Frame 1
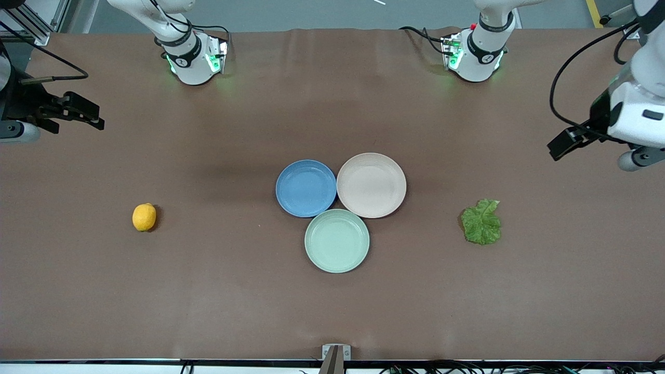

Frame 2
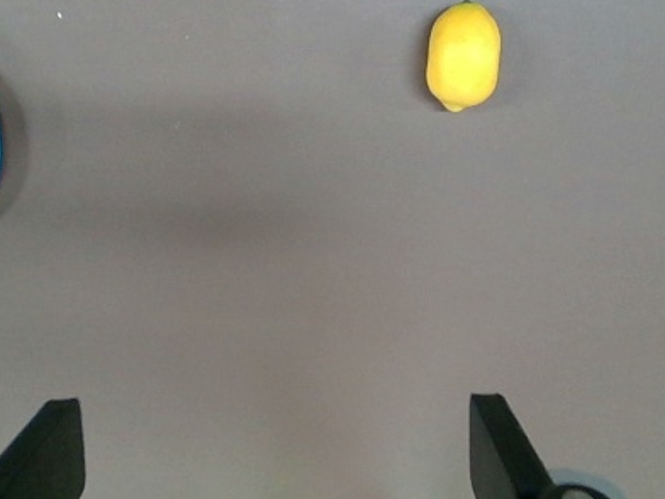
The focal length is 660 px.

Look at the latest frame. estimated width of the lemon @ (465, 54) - 6.0 centimeters
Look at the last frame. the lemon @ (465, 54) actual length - 8.9 centimeters
